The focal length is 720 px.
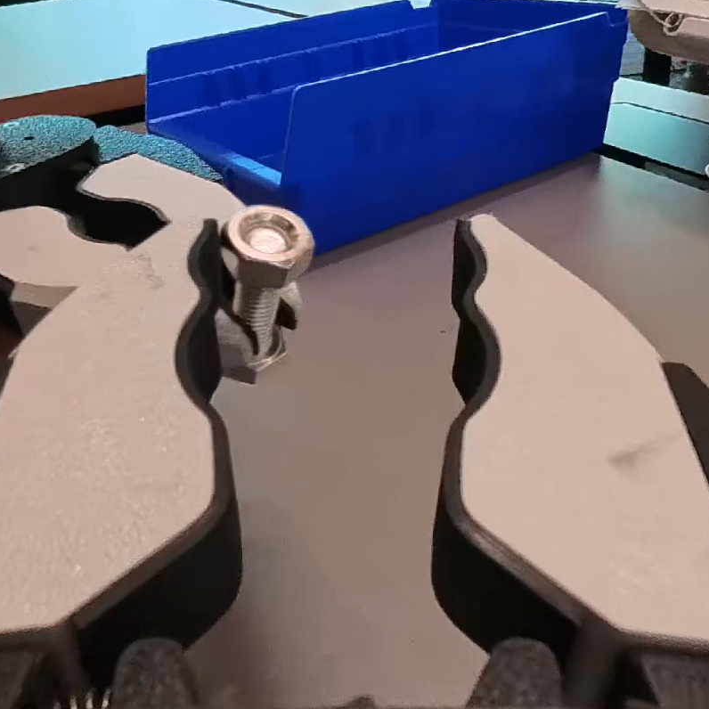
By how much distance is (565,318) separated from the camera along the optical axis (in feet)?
0.331

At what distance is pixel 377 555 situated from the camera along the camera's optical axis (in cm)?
23.8

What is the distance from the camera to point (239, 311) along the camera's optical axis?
0.507ft

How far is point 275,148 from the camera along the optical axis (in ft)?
1.858

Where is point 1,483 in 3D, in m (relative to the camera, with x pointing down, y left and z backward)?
(0.013, 0.037, -0.077)

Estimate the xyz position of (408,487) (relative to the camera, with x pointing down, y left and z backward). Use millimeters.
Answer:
(45, -18, -260)

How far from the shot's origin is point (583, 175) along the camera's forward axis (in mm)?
488

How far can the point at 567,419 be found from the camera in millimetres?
86

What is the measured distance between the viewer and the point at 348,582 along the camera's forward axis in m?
0.230

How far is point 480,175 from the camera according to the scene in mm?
463

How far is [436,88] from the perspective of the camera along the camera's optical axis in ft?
1.316
